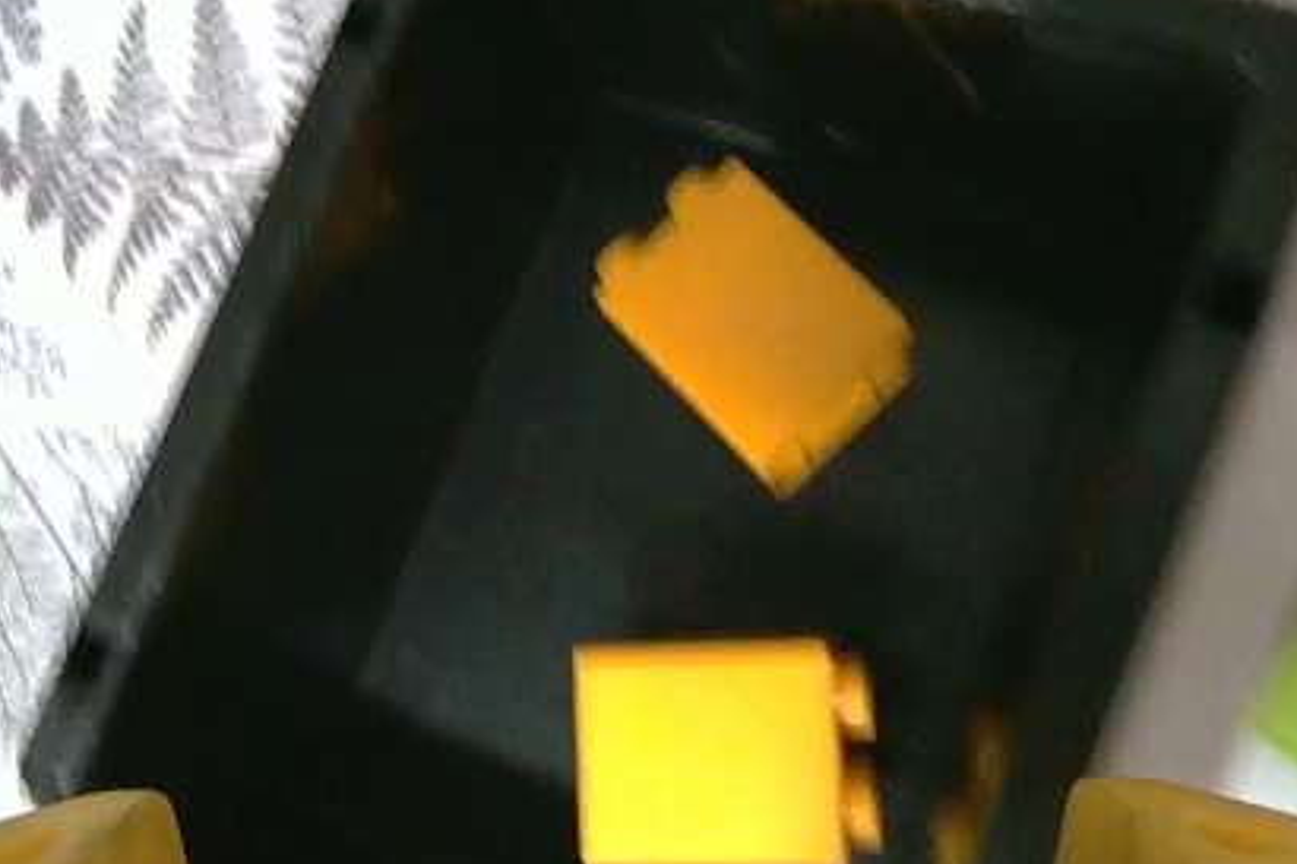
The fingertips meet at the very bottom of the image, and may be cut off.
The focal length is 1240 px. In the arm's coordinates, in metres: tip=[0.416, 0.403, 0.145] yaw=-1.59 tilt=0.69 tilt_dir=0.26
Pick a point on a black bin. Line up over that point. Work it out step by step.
Black bin: at (419, 485)
Going straight down, the gripper lands at: (757, 747)
Gap right in the picture ~ -0.061 m
Gap up in the picture ~ 0.044 m
Picture right, in the arm's axes = (cos(yaw), sin(yaw)) = (cos(-1.59), sin(-1.59)) = (-0.019, -1.000)
Picture up, in the arm's axes = (-sin(yaw), cos(yaw)) = (1.000, -0.019)
Move = gap right * picture right + gap up * picture up = -0.061 * (-0.019, -1.000) + 0.044 * (1.000, -0.019) = (0.045, 0.060) m
New position = tip + move = (0.416, 0.403) + (0.045, 0.060) = (0.461, 0.463) m
Length of the move = sqrt(0.045**2 + 0.060**2) = 0.075 m
Lined up already (within 0.02 m)? 0.075 >= 0.02, so no
